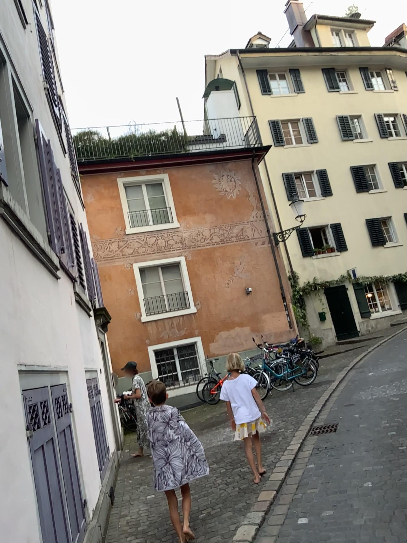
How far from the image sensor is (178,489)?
11.7 feet

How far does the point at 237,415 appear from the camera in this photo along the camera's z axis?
469 centimetres

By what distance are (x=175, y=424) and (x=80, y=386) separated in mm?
1484

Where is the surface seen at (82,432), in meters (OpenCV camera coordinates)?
(-1.15, 1.54, 4.30)

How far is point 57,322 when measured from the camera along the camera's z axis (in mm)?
3723

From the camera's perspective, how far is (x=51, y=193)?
14.2ft

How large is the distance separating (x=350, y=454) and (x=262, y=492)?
42.7 inches

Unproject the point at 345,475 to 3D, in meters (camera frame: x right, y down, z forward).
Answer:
(1.31, 1.90, 4.20)

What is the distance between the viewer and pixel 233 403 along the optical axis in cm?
473

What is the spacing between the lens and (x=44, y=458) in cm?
263

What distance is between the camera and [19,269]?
2615 millimetres

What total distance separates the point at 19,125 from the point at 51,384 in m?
2.12

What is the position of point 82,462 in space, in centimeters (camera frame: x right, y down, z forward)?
(-108, 171, 403)

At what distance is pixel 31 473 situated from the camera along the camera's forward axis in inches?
88.8

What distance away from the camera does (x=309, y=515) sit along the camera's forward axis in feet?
11.8
